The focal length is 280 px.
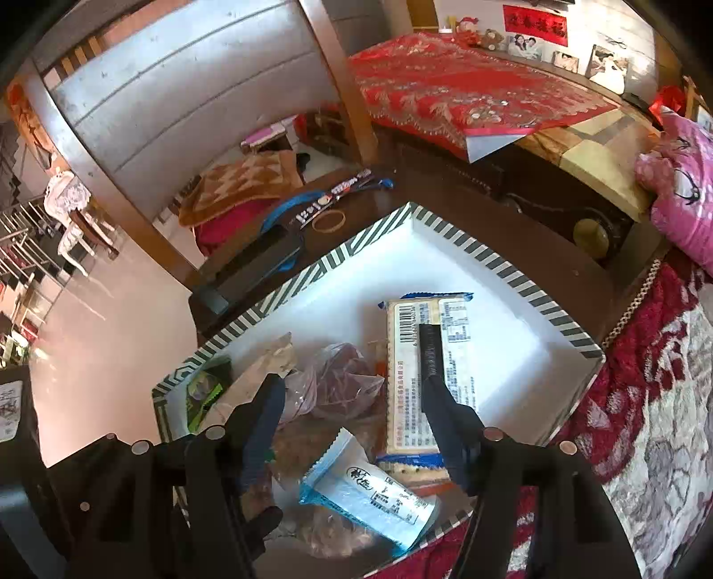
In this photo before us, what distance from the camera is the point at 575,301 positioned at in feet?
0.631

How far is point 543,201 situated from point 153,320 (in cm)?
152.8

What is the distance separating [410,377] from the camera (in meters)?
0.161

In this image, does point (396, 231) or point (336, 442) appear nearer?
point (336, 442)

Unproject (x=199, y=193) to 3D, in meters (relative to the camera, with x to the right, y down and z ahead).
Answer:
(-0.514, -0.387, 0.765)

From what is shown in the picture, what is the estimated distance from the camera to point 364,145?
1.144 ft

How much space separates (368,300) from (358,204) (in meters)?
0.149

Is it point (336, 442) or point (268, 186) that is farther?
point (268, 186)

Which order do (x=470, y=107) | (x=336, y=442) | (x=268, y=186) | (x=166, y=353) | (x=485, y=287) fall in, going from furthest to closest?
(x=166, y=353) → (x=268, y=186) → (x=470, y=107) → (x=485, y=287) → (x=336, y=442)

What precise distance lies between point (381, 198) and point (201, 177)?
85.6cm

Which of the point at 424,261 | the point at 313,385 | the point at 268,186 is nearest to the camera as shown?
the point at 313,385

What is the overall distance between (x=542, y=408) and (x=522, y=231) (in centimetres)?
18.4

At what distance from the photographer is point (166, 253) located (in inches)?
10.92

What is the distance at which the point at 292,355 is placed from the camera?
184 millimetres

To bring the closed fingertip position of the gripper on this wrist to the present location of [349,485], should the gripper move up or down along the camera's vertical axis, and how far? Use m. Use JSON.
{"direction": "down", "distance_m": 0.055}

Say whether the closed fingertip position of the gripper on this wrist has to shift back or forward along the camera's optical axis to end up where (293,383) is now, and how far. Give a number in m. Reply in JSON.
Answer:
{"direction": "forward", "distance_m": 0.034}

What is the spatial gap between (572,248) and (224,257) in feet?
1.412

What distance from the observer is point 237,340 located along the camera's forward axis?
24.2cm

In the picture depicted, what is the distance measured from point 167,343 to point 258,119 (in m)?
1.076

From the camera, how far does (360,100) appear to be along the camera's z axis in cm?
29.2

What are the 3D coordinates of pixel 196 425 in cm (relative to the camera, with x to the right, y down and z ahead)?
(-13.2, 10.1, 19.1)

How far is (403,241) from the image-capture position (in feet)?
0.879

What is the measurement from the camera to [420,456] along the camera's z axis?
5.46 inches

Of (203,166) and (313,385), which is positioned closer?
(313,385)

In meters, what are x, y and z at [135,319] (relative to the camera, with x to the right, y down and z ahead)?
(-1.182, 0.067, 1.150)

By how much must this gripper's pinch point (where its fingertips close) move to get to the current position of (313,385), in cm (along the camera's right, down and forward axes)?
(-2.4, 1.2, 3.3)

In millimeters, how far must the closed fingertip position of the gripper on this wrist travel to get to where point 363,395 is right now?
36
